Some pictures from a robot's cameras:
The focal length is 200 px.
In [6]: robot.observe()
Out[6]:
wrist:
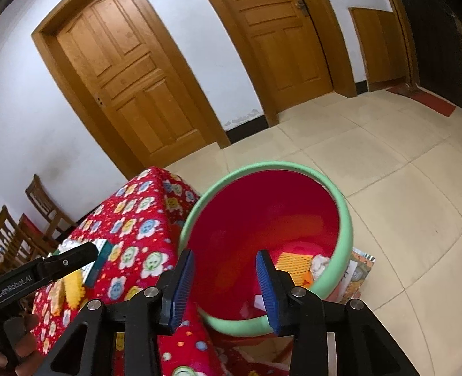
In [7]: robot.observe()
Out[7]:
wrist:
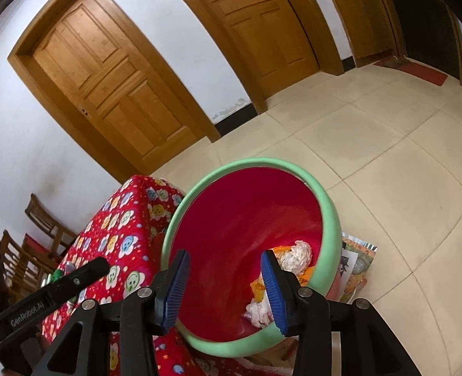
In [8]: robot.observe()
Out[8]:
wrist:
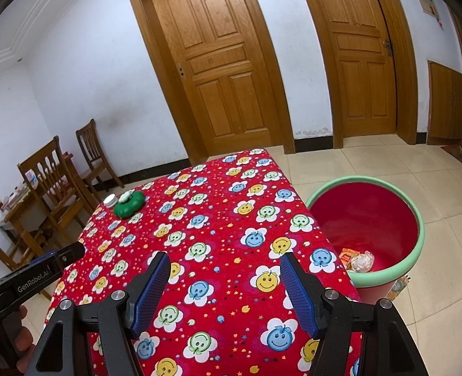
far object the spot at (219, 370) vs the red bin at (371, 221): red bin at (371, 221)
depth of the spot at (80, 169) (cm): 213.1
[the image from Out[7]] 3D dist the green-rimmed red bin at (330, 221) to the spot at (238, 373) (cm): 21.6
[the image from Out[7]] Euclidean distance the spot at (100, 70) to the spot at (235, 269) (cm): 174.4
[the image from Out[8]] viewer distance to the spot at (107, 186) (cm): 219.9
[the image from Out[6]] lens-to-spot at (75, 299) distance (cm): 18.7
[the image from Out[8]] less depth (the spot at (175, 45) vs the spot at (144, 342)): spot at (144, 342)
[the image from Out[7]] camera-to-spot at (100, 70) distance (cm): 114.2
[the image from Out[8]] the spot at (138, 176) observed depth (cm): 208.9
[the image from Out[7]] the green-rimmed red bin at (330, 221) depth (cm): 14.9
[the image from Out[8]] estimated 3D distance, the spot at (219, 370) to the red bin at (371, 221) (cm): 42.8
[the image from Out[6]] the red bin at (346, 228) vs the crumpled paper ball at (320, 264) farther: crumpled paper ball
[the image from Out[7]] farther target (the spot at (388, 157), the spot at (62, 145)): spot at (62, 145)
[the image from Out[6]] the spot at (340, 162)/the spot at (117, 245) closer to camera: spot at (117, 245)
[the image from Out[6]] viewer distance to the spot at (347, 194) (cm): 81.1
